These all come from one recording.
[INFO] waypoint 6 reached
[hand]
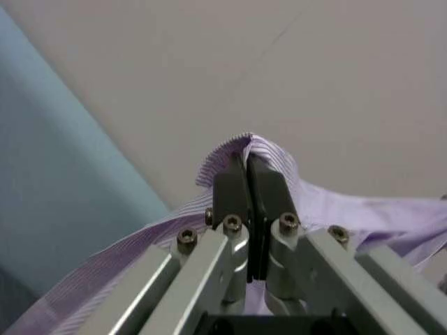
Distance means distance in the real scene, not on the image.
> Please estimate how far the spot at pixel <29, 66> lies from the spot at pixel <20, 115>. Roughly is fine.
About 98 millimeters
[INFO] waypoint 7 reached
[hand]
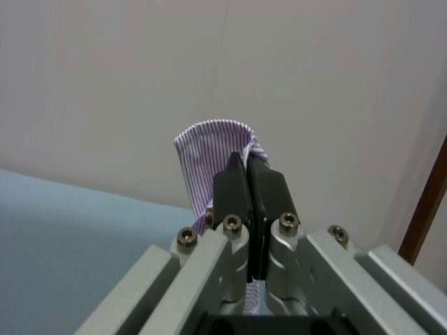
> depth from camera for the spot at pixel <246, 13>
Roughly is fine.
About 597 millimeters
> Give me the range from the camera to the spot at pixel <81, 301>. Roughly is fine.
About 568 millimeters
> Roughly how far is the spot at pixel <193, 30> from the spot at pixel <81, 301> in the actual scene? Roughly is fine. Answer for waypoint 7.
About 595 millimeters
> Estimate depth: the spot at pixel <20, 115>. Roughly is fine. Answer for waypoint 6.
About 571 millimeters
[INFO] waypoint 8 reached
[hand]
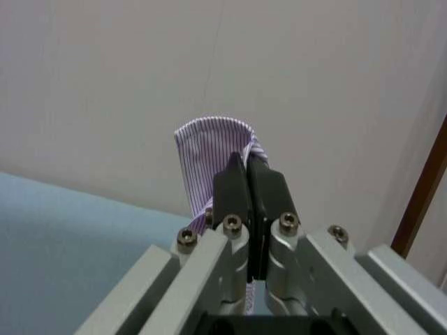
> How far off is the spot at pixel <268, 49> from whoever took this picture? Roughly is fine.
About 630 millimeters
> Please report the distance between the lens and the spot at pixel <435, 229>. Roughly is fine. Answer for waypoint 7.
About 841 millimeters
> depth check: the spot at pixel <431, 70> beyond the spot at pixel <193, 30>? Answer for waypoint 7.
Yep
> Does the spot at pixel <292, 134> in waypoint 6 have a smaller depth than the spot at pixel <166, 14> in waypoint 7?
Nope
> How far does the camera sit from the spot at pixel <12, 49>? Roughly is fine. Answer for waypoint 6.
About 566 millimeters
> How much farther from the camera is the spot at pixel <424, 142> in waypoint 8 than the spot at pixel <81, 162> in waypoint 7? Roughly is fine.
172 millimeters
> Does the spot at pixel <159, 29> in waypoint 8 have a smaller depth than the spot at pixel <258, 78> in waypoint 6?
Yep
